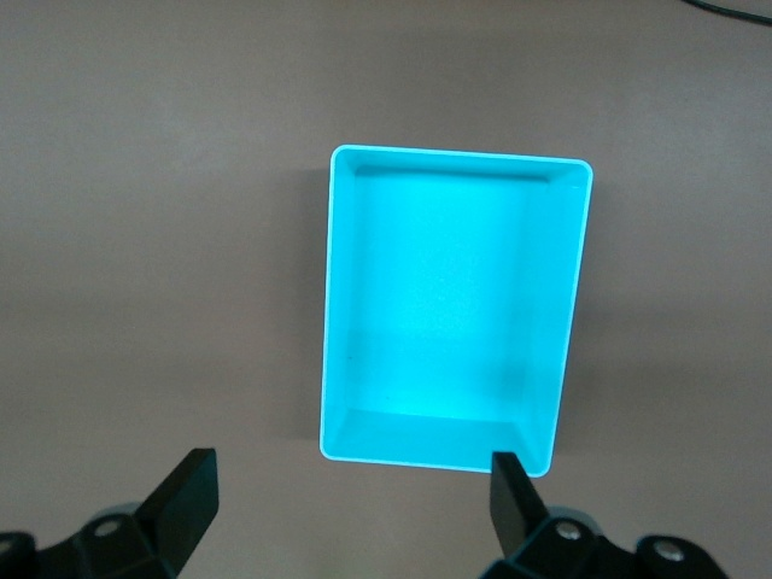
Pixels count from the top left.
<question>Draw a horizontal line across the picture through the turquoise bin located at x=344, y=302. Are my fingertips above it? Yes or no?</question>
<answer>no</answer>
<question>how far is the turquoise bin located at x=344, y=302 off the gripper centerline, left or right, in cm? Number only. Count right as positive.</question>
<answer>-3.6</answer>
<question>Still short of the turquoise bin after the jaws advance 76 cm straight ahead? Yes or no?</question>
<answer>no</answer>
